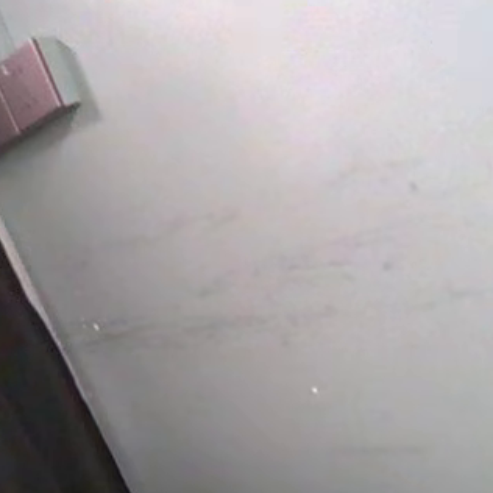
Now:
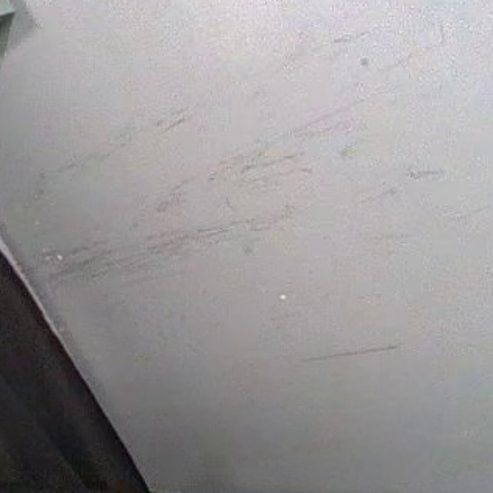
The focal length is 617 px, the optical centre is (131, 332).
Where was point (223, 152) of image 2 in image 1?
[270, 250]
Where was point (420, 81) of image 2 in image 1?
[465, 210]
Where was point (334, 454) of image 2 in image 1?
out of view
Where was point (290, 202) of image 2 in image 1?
[331, 303]
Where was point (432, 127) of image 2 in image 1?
[474, 252]
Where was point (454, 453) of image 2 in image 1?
out of view
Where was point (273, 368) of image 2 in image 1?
[298, 457]
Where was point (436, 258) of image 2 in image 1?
[469, 371]
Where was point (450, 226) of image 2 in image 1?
[484, 344]
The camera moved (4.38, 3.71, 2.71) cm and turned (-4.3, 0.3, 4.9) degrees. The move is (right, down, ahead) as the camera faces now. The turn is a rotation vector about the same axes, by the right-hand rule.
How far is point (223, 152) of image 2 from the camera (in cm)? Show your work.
In image 1: (270, 250)
Lens distortion: small
With the camera's turn undone = (270, 250) rotated by (4.3, -0.3, -4.9) degrees = (259, 191)
Parallax in y = 191 - 152 = 39 px
Pixels from centre = 191 - 332 = -141 px
Depth = (focal length · move down - pixels from centre · move ahead) / parallax = (617 · 3.71 - (-141) · 2.71) / 39 = (2289.07 - (-382.11)) / 39 = 2671.18 / 39 = 68.5 cm
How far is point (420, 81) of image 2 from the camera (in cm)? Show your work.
In image 1: (465, 210)
Lens distortion: small
With the camera's turn undone = (465, 210) rotated by (4.3, -0.3, -4.9) degrees = (454, 133)
Parallax in y = 133 - 81 = 52 px
Pixels from centre = 133 - 332 = -199 px
Depth = (focal length · move down - pixels from centre · move ahead) / parallax = (617 · 3.71 - (-199) · 2.71) / 52 = (2289.07 - (-539.29)) / 52 = 2828.36 / 52 = 54.4 cm
